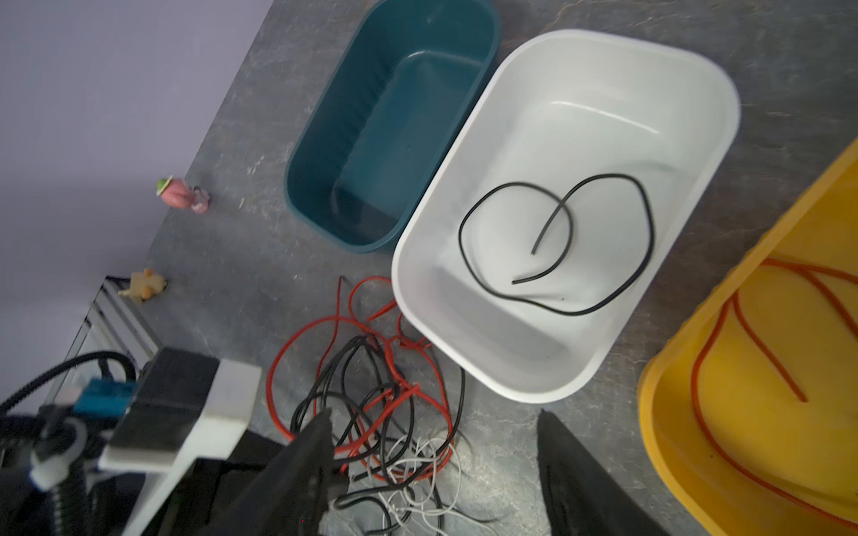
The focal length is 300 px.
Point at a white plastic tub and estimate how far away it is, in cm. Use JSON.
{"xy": [591, 103], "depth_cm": 26.4}
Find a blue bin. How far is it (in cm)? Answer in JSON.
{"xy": [412, 73], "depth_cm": 35.8}
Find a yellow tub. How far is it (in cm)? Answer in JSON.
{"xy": [791, 440], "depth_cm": 18.7}
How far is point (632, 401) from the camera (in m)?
0.224
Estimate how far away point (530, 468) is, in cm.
24.0
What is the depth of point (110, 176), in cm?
47.5
